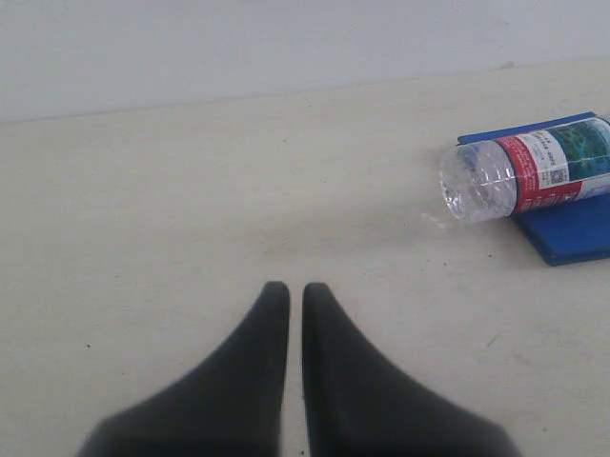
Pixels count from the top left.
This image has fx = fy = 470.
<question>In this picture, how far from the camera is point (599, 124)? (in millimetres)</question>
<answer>approximately 348 mm</answer>
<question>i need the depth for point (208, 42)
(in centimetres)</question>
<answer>approximately 58.6 cm</answer>
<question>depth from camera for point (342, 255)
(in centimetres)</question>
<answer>approximately 36.1 cm</answer>
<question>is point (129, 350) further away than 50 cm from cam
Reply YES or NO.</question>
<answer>NO</answer>
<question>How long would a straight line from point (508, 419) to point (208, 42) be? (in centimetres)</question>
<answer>approximately 51.4 cm</answer>
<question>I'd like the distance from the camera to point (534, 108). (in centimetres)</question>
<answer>approximately 54.8 cm</answer>
